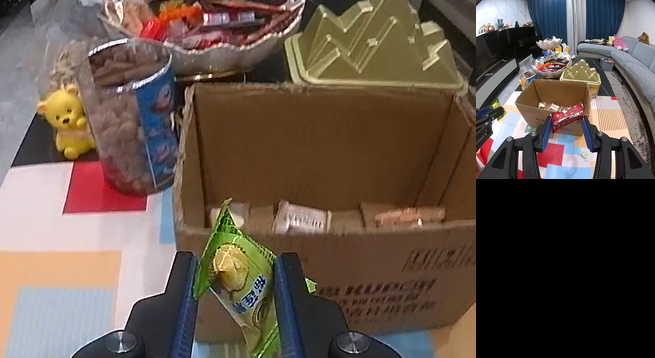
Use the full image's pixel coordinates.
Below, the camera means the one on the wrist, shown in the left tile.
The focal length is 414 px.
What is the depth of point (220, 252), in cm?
11.1
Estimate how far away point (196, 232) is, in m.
0.215
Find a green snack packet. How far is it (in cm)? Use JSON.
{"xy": [239, 286], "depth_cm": 10.9}
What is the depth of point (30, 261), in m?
0.377
